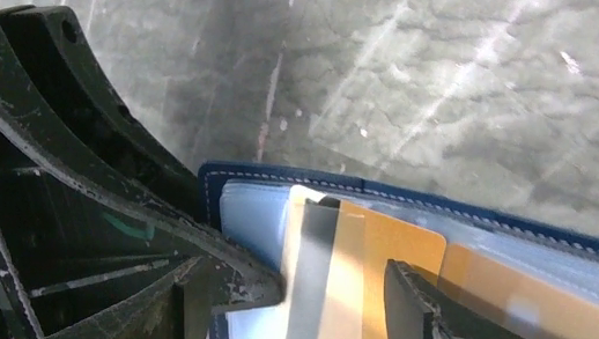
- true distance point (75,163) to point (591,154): 0.139 m
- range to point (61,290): 0.162 m
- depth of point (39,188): 0.153 m
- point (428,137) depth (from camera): 0.149 m
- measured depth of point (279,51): 0.185 m
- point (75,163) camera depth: 0.147 m
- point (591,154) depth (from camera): 0.120 m
